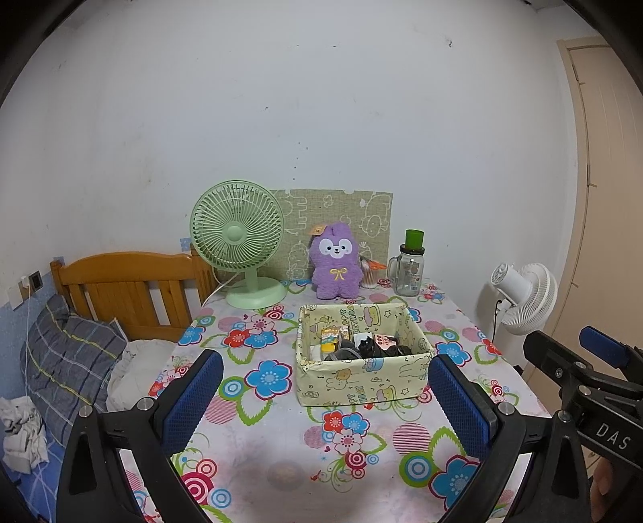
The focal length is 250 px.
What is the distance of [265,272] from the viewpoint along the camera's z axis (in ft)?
2.61

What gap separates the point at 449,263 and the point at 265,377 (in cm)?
75.1

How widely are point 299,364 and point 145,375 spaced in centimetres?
46.0

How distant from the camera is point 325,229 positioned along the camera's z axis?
2.372 feet

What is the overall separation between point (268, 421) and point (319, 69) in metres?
0.88

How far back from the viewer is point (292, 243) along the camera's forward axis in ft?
2.52

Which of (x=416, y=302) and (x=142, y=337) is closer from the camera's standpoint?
(x=416, y=302)

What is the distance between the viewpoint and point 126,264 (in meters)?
0.69

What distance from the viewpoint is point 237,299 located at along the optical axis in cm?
64.2

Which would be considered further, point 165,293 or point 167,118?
point 165,293

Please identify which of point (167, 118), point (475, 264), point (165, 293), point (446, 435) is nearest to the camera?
point (446, 435)

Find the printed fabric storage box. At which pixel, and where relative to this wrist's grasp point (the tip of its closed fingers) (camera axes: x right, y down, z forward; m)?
(364, 364), offset (0.054, 0.076, 0.182)

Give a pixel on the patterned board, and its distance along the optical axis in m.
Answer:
(362, 213), 0.747 m

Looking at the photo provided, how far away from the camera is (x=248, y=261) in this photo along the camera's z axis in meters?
0.55

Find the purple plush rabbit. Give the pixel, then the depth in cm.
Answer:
[336,262], 67.4 cm

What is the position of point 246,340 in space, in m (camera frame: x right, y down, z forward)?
(-0.169, 0.129, 0.506)

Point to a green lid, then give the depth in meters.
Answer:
(414, 240), 0.649 meters

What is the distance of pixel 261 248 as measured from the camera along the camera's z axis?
54.3 centimetres

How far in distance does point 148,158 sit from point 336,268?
729 mm

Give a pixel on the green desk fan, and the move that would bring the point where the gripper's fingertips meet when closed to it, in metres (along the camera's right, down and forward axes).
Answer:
(241, 250), offset (-0.183, -0.103, 0.397)

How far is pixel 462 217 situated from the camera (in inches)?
30.23

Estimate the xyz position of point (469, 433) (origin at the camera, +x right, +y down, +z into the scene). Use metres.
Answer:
(0.050, 0.053, 0.062)

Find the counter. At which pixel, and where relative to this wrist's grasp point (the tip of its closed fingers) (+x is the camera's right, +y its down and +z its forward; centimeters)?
[281, 475], offset (-5.3, 21.2, 10.9)
